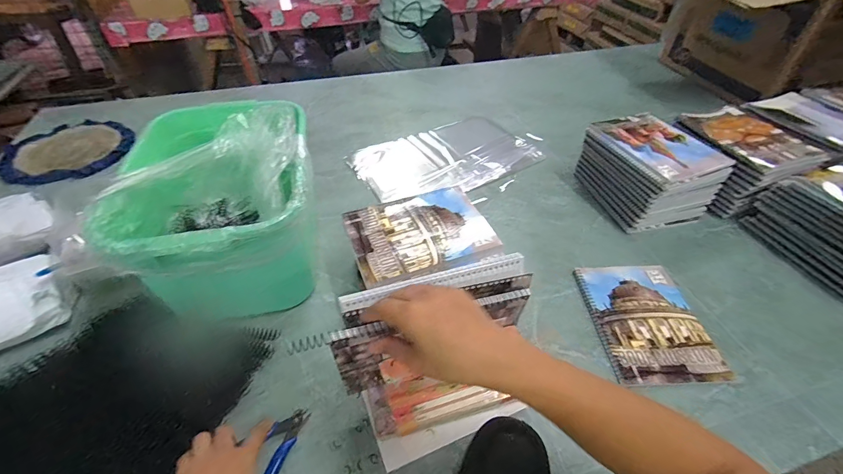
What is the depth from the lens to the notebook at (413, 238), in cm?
55.2
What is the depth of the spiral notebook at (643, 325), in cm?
54.9
